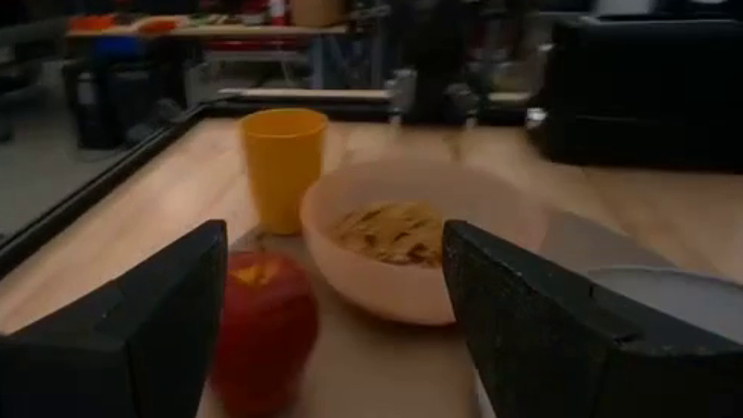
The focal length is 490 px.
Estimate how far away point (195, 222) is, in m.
0.490
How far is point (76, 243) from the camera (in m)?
0.459
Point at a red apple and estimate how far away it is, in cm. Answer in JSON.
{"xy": [271, 316], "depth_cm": 24.4}
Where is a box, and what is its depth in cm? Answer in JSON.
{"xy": [315, 3], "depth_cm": 280.8}
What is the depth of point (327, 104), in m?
0.819
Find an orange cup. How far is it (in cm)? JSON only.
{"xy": [290, 148], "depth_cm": 41.9}
